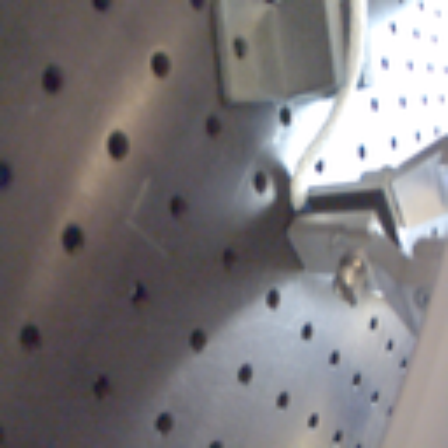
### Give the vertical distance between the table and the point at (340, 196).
1.9 cm

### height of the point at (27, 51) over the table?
0.0 cm

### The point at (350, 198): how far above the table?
2.4 cm

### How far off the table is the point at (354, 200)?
2.5 cm

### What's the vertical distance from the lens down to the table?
10.3 cm

